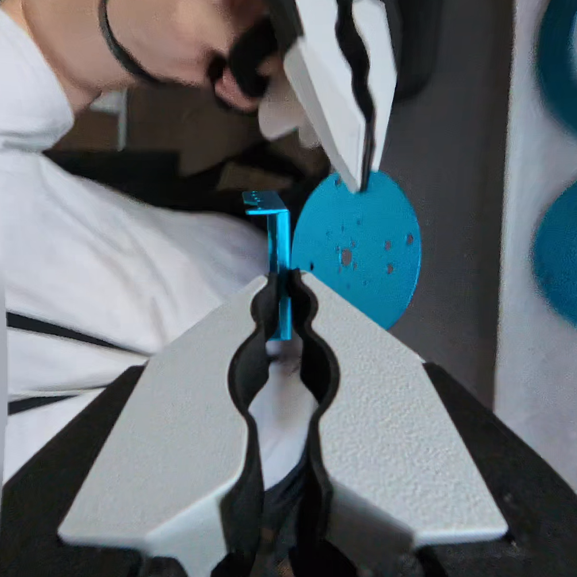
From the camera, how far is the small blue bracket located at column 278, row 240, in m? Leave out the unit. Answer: 0.151
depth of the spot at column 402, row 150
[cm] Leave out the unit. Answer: 29.7
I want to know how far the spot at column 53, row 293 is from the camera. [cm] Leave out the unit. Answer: 31.8
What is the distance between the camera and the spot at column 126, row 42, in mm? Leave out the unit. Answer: 301
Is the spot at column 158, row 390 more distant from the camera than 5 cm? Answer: Yes.
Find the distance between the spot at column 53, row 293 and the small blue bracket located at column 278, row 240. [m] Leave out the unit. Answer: 0.231
